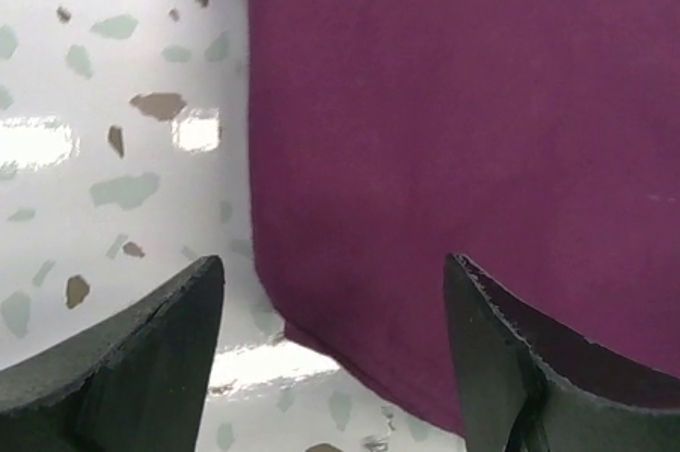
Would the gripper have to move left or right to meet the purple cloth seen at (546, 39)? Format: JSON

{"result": "right"}

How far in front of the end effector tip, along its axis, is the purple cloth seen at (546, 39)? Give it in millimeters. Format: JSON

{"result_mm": 118}

